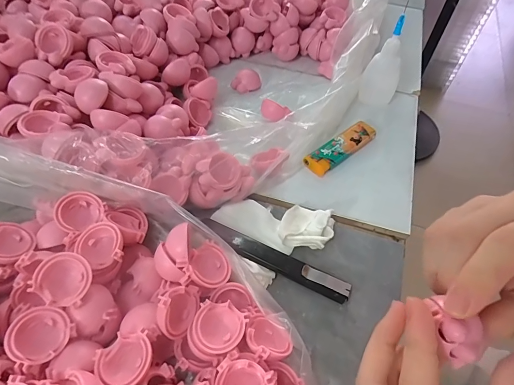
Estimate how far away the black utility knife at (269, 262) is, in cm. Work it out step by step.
Opposite edges: (202, 221), (350, 292)
Physical size across the line of sight: about 12.2 cm
Size in the image = sqrt((350 - 202)^2 + (292 - 221)^2) = 164 px
Focal length: about 340 px
Depth = focal length * physical size / size in the image = 340 * 12.2 / 164 = 25.3 cm
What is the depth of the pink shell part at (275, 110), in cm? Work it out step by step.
Opposite edges: (262, 101), (289, 114)
Physical size across the line of sight: about 2.9 cm
Size in the image = sqrt((289 - 262)^2 + (114 - 101)^2) = 30 px
Depth = focal length * physical size / size in the image = 340 * 2.9 / 30 = 32.9 cm
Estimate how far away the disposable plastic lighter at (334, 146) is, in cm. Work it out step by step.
Opposite edges: (309, 169), (371, 126)
Physical size across the line of sight: about 7.1 cm
Size in the image = sqrt((371 - 309)^2 + (169 - 126)^2) = 75 px
Depth = focal length * physical size / size in the image = 340 * 7.1 / 75 = 32.2 cm
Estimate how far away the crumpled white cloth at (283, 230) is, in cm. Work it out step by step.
Opposite edges: (211, 218), (334, 234)
Physical size across the line of sight: about 9.6 cm
Size in the image = sqrt((334 - 211)^2 + (234 - 218)^2) = 124 px
Depth = focal length * physical size / size in the image = 340 * 9.6 / 124 = 26.3 cm
